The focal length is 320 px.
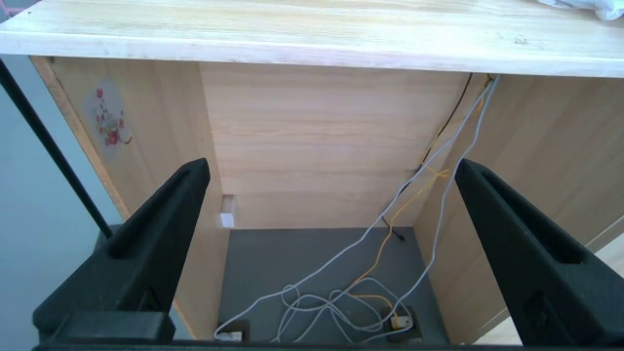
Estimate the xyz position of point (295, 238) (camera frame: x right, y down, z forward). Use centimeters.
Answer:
(-6.6, 20.8, 122.7)

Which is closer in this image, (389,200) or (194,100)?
(194,100)

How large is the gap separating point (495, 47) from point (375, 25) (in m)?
0.108

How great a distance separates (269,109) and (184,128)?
26.9 centimetres

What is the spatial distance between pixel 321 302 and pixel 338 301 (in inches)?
2.32

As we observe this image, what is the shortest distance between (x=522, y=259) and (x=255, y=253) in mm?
1136

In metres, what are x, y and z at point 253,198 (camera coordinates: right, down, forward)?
(-0.202, 0.054, 1.117)

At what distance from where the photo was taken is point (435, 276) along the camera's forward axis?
1142mm

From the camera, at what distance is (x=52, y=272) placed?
1.084 meters

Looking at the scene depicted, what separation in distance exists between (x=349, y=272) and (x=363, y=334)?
0.204 meters

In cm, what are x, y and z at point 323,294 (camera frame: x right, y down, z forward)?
(3.2, 37.7, 110.6)

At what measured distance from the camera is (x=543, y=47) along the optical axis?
0.988 ft

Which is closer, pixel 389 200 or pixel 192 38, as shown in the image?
pixel 192 38

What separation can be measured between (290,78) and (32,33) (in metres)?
0.603

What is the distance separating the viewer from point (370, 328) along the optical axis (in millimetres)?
1055

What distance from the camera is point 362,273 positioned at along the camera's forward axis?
1161mm

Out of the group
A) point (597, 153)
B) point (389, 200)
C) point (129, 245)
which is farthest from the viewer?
point (389, 200)

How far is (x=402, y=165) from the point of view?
106.4 centimetres

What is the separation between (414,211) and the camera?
123.0 cm

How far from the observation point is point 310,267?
115.9 centimetres

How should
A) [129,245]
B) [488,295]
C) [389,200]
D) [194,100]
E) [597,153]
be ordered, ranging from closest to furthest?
1. [129,245]
2. [597,153]
3. [194,100]
4. [488,295]
5. [389,200]

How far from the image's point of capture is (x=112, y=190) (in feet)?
1.302

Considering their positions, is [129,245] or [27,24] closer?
[129,245]
